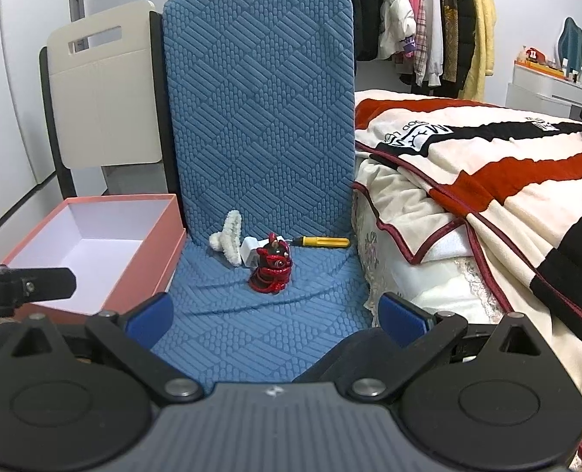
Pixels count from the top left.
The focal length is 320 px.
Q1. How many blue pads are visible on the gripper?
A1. There are two blue pads.

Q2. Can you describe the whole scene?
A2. A gripper with dark arms and blue pads faces a quilted surface in a bedroom, where a few small objects lie together. An open box sits to the left and a bed with a patterned blanket is to the right. Clothes hang in the background.

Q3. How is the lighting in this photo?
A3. Bright and fairly even.

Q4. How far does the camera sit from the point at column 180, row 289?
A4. 57.5 cm

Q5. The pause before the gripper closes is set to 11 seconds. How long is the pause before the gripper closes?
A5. The pause is 11 seconds.

